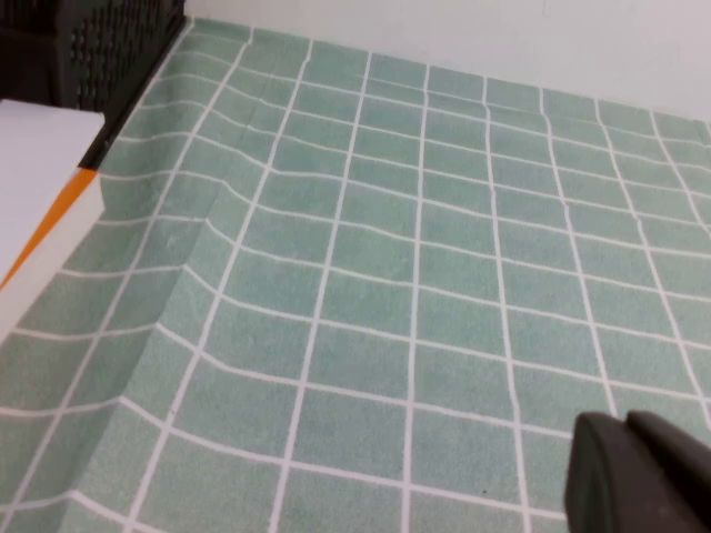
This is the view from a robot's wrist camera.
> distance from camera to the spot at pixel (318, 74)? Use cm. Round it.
Approx. 54 cm.
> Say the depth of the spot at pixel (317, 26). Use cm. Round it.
Approx. 57 cm.
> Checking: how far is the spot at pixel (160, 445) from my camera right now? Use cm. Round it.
Approx. 26 cm.
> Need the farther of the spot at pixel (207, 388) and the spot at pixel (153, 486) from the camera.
The spot at pixel (207, 388).
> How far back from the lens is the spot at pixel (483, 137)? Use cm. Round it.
Approx. 52 cm.
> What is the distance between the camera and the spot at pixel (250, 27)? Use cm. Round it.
Approx. 57 cm.
